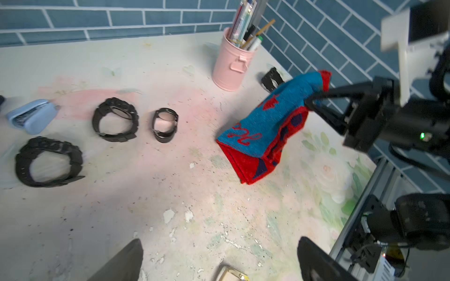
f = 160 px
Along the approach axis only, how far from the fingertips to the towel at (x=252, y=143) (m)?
0.238 metres in the pointing direction.
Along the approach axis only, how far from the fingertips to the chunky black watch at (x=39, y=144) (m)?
0.160 metres in the pointing direction.
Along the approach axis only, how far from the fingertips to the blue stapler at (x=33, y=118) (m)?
0.188 metres in the pointing direction.
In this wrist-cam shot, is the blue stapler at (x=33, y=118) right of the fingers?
no
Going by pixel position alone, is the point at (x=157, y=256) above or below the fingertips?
The point at (x=157, y=256) appears below the fingertips in the image.
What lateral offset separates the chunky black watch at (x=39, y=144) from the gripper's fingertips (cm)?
Probably 27.9 centimetres left.
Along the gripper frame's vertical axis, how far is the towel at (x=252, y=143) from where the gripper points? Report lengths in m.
Move the gripper 0.050 metres down.
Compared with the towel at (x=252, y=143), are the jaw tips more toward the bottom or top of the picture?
The jaw tips are closer to the bottom edge than the towel at (x=252, y=143).
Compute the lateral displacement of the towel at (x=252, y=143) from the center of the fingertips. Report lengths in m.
My estimate is 0.068 metres right.
